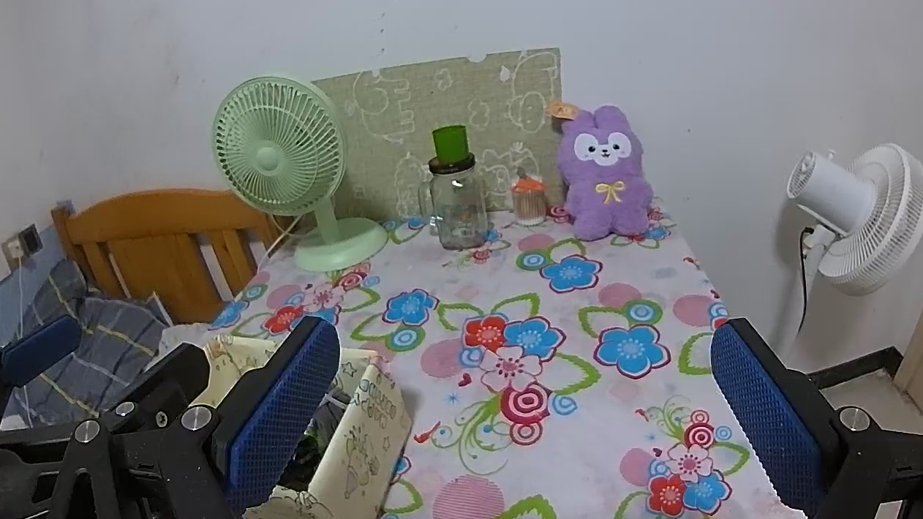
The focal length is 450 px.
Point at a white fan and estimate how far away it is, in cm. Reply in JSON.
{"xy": [864, 226], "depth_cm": 60.8}
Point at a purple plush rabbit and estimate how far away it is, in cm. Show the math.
Position in the image: (605, 175)
Edges: (564, 180), (643, 167)
Span in the image = √((643 - 564)² + (180 - 167)²) = 80 px
Real span ≈ 12.6 cm
Distance from the camera = focal length × real span / span in the image = 450 × 12.6 / 80 = 70.9 cm
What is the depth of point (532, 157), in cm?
79.8
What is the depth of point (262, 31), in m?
0.700
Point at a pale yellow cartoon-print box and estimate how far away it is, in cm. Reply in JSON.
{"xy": [352, 460], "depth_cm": 25.8}
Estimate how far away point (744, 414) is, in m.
0.087
